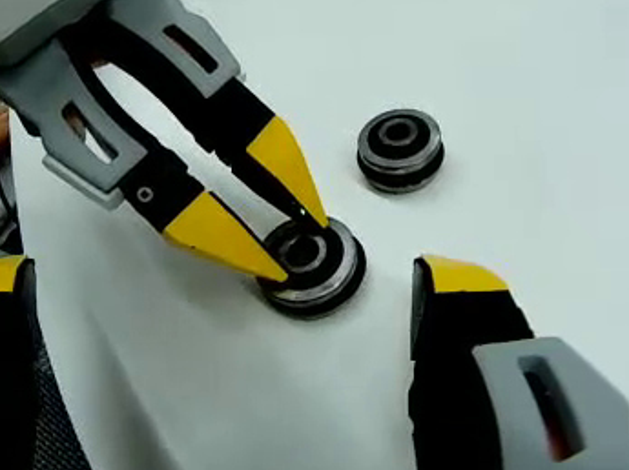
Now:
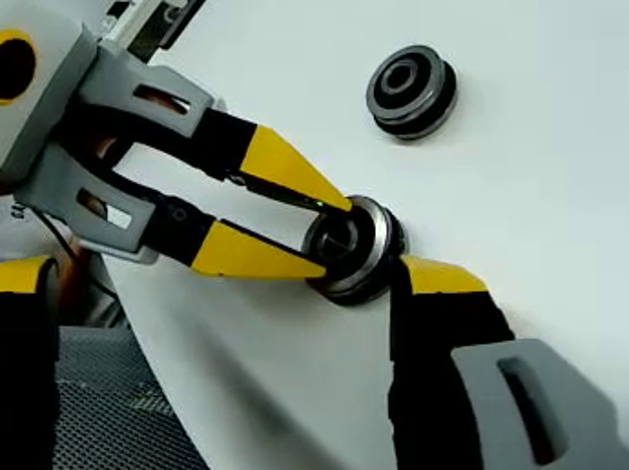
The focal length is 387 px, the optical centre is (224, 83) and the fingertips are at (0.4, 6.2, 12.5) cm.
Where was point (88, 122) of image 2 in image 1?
[100, 38]
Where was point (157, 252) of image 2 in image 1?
[124, 199]
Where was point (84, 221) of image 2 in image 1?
[64, 138]
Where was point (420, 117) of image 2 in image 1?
[405, 175]
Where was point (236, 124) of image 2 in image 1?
[254, 105]
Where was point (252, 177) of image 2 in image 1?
[252, 161]
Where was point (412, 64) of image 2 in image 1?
[413, 126]
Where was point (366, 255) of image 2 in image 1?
[329, 274]
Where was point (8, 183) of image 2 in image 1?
out of view
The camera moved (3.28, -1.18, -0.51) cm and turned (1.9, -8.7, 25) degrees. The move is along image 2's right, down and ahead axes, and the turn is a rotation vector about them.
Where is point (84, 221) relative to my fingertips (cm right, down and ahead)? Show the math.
In image 1: (64, 138)
Lens distortion: too large to triangulate
Depth ≈ 13.7 cm
Right of the camera ≈ -5.4 cm
Down from the camera ≈ 5.4 cm
Offset = (right, down, depth) - fingertips = (-5.4, 5.4, 13.7) - (0.4, 6.2, 12.5) = (-5.8, -0.8, 1.2) cm
Between the fingers? no
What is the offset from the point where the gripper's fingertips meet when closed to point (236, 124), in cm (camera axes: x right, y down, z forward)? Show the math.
In image 1: (254, 105)
Lens distortion: small
Without the rotation = (254, 105) rotated by (-1.9, 8.7, -25) degrees = (322, 90)
Disparity in x = 322 - 236 = 86 px
Pixels from centre = 322 - 224 = 98 px
Depth = (focal length · move right - pixels from centre · move ahead) / disparity = (387 · 3.28 - 98 · (-0.51)) / 86 = (1269.36 - (-49.98)) / 86 = 1319.34 / 86 = 15.3 cm
Right of the camera = (x - centre x) · depth / focal length = (236 - 224) · 15.3 / 387 = 0.5 cm
Down from the camera = (y - centre y) · depth / focal length = (124 - 83) · 15.3 / 387 = 1.6 cm
Offset = (right, down, depth) - fingertips = (0.5, 1.6, 15.3) - (0.4, 6.2, 12.5) = (0.1, -4.6, 2.8) cm
Between the fingers? no
